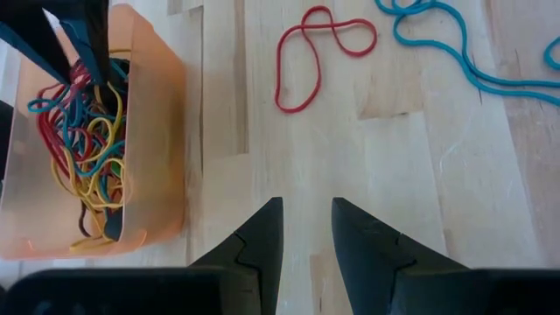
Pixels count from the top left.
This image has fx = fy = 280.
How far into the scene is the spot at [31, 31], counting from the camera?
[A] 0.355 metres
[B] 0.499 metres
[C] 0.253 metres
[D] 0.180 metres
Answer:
D
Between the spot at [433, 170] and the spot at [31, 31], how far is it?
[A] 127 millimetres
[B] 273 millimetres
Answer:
B
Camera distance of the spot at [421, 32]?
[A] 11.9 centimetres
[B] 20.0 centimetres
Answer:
B
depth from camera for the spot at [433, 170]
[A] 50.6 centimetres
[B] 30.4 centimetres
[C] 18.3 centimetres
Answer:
C
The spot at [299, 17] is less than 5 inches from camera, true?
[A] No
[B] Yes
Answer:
A
